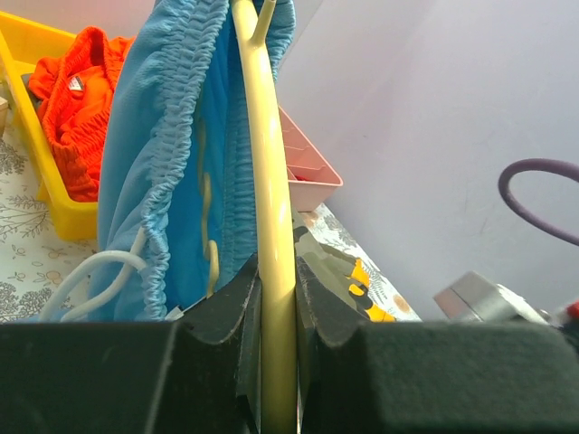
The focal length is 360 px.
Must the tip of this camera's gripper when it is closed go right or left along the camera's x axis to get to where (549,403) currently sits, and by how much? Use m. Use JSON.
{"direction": "right", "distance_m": 0.024}

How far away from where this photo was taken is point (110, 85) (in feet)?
1.536

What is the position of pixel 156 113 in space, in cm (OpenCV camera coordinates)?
(-6.4, -5.4, 18.0)

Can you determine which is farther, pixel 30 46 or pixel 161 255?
pixel 30 46

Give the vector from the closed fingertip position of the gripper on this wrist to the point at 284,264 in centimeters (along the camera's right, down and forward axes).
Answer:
(0.2, -0.4, -4.0)

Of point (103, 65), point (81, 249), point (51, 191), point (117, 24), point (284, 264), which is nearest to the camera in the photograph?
point (284, 264)

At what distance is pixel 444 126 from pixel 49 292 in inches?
26.07

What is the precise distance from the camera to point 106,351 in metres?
0.032

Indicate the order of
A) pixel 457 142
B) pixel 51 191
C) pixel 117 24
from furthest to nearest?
1. pixel 457 142
2. pixel 117 24
3. pixel 51 191

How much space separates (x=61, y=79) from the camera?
419 millimetres

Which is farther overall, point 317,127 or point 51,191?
point 317,127

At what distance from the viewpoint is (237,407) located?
2.54 inches

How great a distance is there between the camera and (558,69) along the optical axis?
547mm

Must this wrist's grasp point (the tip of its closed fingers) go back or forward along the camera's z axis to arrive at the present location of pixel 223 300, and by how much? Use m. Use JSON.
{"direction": "back", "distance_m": 0.056}

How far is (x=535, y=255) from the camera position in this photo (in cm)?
58.4

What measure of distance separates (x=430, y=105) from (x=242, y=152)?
1.974 feet

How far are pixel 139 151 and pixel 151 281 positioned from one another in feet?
0.233

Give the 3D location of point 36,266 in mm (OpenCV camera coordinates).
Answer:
(-229, 43, 327)

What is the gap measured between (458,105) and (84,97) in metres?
0.608

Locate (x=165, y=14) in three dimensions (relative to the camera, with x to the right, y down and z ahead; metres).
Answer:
(-0.058, -0.102, 0.175)

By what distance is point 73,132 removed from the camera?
39.9cm

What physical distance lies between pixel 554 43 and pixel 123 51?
681 millimetres

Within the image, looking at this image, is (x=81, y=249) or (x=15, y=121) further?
(x=15, y=121)

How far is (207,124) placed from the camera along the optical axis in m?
0.191

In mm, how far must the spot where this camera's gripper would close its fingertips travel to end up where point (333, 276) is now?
404

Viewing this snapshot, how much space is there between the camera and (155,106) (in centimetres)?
17.9

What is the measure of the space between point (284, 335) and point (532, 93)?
662 mm
